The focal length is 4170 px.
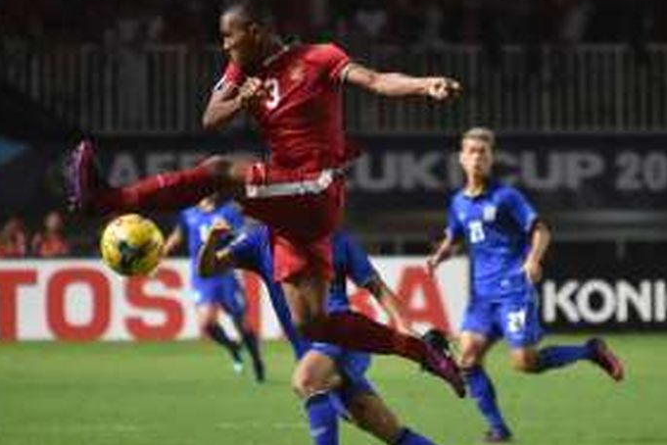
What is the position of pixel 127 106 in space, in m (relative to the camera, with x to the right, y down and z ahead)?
(-2.35, -1.33, 47.72)

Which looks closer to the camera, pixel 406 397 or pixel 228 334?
pixel 406 397

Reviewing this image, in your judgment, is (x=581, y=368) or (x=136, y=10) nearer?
(x=581, y=368)

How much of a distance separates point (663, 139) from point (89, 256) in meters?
6.65

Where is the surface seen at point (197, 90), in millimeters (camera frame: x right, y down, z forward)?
(-1557, -1507, 47750)

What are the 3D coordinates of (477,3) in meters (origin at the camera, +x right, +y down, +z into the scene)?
(1.70, -2.59, 49.34)

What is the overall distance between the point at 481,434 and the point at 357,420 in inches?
299

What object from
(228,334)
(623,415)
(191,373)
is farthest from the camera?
(228,334)

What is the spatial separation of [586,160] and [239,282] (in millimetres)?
6394

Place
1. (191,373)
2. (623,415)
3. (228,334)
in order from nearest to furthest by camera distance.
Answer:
(623,415) → (191,373) → (228,334)

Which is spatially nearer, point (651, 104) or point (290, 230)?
point (290, 230)

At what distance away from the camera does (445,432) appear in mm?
26844

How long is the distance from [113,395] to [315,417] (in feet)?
43.7

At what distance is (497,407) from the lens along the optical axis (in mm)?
26250

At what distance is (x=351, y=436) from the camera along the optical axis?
26734mm

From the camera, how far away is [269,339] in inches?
1812

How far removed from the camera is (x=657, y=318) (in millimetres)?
45906

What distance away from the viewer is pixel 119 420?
28485mm

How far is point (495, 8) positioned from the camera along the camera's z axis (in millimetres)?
49000

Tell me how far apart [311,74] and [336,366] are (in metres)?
1.74

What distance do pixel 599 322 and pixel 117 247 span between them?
26960 millimetres

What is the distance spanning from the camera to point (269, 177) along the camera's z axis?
18.3m

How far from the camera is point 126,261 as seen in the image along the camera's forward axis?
19109 millimetres
